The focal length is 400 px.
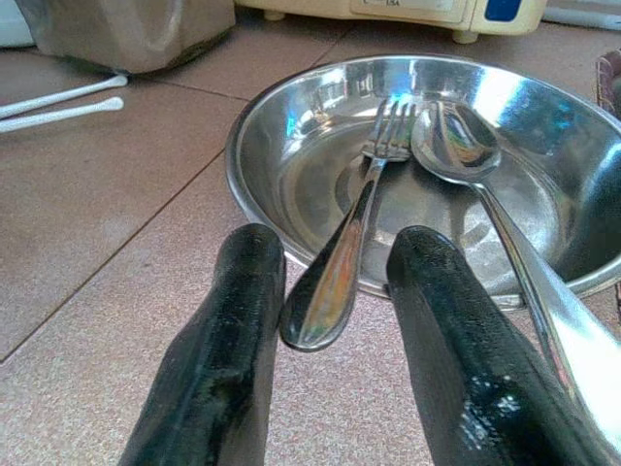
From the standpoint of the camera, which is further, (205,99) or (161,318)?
(205,99)

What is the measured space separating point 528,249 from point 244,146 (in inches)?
4.63

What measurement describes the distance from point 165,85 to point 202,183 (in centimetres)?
11.1

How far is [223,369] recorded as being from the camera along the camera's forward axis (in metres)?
0.059

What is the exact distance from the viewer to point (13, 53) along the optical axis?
0.307 meters

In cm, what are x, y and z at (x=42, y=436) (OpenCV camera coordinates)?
(-8.4, 6.3, 12.0)

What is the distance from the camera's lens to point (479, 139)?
199 mm

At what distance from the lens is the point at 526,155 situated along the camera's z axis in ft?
0.628

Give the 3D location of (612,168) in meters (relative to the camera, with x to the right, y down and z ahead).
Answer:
(0.125, -0.027, 0.159)

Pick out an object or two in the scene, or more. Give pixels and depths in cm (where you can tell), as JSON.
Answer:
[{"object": "round steel bowl", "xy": [292, 127], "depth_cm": 19.8}, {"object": "shiny steel fork", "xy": [351, 240]}]

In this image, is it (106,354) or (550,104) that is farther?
(550,104)

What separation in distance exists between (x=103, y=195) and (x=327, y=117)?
122 millimetres

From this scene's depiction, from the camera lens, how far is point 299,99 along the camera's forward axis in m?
0.199

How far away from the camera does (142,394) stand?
12.8cm

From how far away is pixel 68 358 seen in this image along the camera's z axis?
0.137 metres

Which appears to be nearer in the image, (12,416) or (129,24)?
(12,416)

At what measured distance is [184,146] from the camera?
22.2 cm

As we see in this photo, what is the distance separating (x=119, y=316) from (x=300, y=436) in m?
0.082
